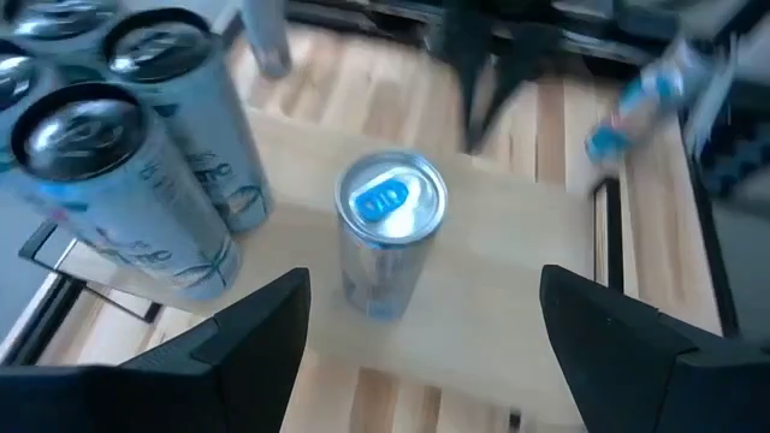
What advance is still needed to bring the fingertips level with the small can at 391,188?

approximately 7.3cm

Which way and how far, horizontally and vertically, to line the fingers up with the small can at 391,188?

0.9cm to the left, then 0.9cm up

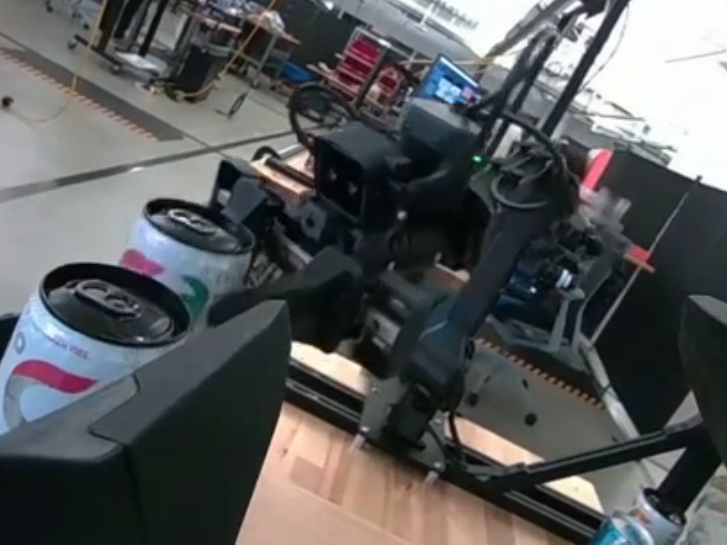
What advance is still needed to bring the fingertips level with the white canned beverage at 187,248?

approximately 15.1cm

